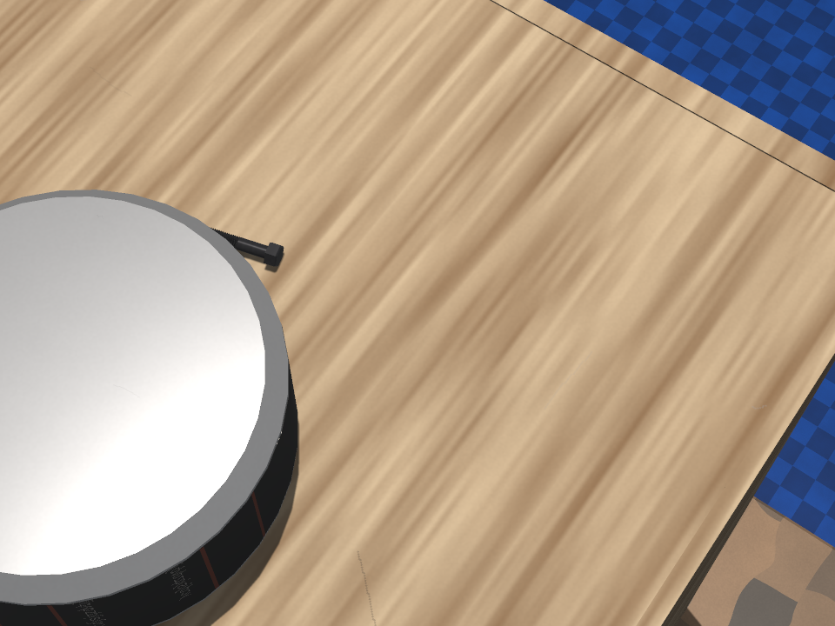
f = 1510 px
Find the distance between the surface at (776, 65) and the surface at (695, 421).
55.9 inches

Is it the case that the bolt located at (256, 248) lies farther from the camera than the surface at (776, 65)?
no

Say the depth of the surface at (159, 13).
14.2 inches

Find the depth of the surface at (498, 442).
12.3 inches

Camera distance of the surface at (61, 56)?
14.0 inches

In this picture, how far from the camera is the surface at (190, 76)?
13.9 inches

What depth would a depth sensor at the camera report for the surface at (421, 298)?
12.9 inches

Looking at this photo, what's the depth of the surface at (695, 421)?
12.4 inches

